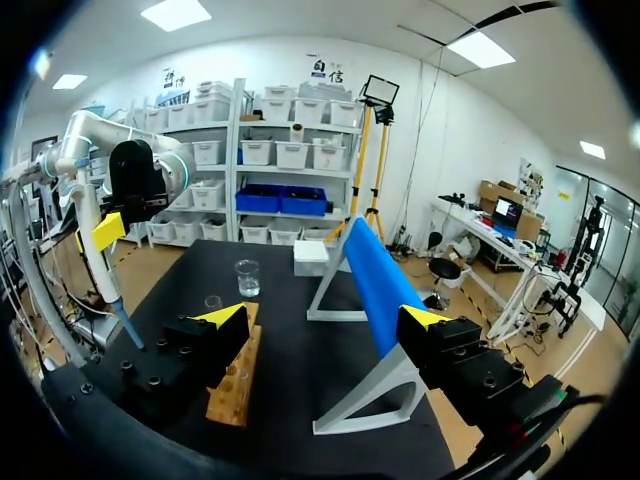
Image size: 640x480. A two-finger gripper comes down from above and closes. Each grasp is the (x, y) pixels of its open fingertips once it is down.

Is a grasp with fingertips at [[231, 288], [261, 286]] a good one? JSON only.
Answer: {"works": false, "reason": "misses"}

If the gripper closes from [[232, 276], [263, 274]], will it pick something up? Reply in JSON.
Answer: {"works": true}

